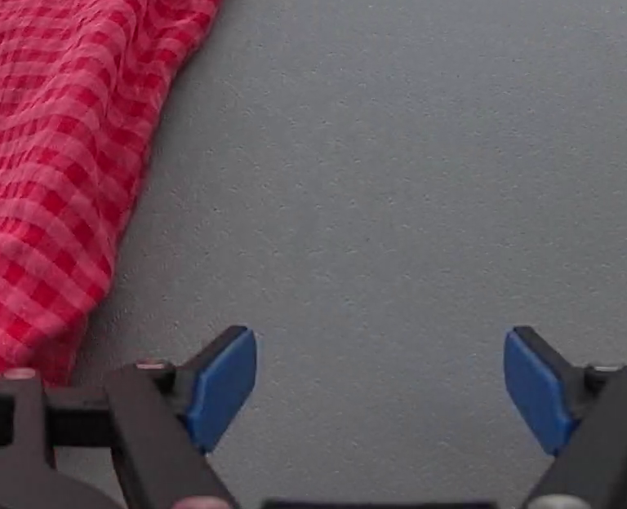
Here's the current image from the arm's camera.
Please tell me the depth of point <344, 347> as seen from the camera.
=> About 207 mm.
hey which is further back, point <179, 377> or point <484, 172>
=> Point <484, 172> is more distant.
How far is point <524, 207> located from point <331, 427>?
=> ~103 mm
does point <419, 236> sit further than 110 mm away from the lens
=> Yes.
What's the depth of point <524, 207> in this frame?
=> The camera is 210 mm from point <524, 207>.
